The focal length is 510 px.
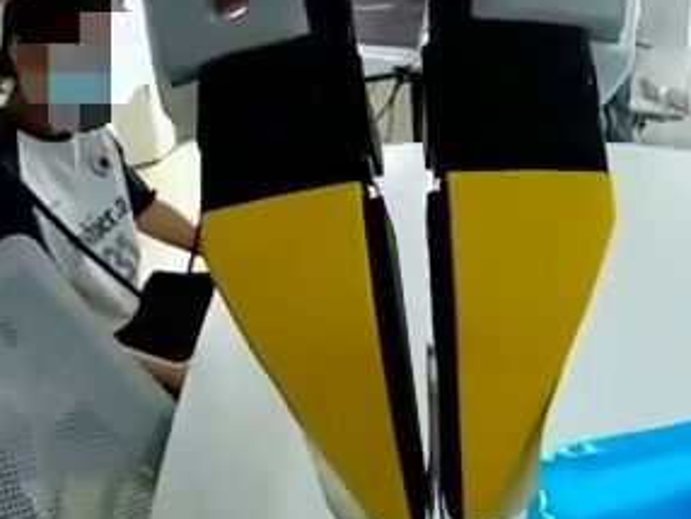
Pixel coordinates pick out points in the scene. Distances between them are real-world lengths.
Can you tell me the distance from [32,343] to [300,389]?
26.2 cm

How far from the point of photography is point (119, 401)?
0.961 feet

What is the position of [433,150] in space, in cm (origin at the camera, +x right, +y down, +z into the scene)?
(1.0, -1.3, 6.1)

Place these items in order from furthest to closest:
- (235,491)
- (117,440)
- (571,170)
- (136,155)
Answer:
(136,155) → (117,440) → (235,491) → (571,170)

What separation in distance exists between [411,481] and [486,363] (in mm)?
19

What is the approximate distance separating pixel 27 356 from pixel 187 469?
117 mm

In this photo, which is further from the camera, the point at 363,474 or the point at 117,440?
the point at 117,440

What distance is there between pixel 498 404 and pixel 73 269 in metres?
0.791

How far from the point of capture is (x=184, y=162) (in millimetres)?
3920

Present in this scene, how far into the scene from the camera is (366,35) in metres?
0.993

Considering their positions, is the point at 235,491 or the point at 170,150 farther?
the point at 170,150

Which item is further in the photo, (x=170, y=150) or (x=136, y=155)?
(x=170, y=150)

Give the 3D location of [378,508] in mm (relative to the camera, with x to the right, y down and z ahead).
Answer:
(4, 32, 61)

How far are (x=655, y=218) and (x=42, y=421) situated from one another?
59.6 cm

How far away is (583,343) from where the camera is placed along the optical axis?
32.6cm

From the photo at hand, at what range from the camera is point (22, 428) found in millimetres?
228

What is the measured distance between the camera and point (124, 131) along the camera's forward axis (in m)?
3.821

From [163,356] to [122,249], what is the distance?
0.667ft

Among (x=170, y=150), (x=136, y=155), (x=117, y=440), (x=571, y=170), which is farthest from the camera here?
(x=170, y=150)

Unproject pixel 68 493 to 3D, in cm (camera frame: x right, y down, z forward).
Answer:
(-16.0, 11.5, 23.3)

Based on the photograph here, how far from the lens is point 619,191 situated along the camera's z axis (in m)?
0.578

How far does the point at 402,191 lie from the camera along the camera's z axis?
0.613 metres

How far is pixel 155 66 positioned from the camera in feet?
0.228
